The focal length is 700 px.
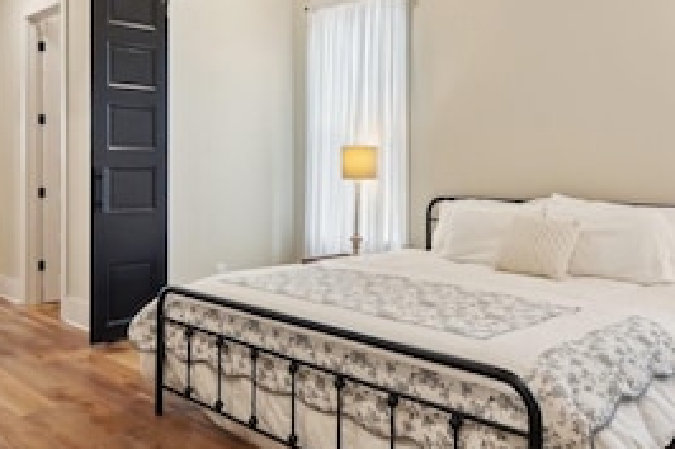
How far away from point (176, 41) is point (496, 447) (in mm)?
3711

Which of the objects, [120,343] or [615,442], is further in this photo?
[120,343]

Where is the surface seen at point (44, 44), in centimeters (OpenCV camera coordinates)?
(-245, -151, 565)

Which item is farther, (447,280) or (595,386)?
(447,280)

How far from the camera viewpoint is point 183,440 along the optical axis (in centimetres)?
300

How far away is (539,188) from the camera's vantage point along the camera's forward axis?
411cm

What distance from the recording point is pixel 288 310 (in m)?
2.71

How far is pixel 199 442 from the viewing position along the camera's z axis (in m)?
2.98

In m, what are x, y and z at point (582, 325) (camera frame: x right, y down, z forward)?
(0.81, 0.33, 2.42)

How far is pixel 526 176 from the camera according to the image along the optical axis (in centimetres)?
416

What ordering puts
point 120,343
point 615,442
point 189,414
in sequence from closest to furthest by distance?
1. point 615,442
2. point 189,414
3. point 120,343

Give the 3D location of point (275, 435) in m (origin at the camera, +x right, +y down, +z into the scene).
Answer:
(-0.24, 0.78, 2.72)

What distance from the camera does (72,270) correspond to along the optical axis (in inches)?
201

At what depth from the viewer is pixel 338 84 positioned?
5097 millimetres

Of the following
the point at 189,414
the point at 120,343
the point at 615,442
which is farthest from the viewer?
the point at 120,343

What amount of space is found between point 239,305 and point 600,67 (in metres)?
2.37

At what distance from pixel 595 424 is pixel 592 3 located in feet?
8.62

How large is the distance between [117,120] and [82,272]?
118cm

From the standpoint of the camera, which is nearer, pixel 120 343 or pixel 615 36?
pixel 615 36

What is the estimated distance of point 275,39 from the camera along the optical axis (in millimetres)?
5440

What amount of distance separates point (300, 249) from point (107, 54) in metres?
2.15

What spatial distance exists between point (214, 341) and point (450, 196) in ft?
6.90

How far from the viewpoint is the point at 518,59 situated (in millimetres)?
4137
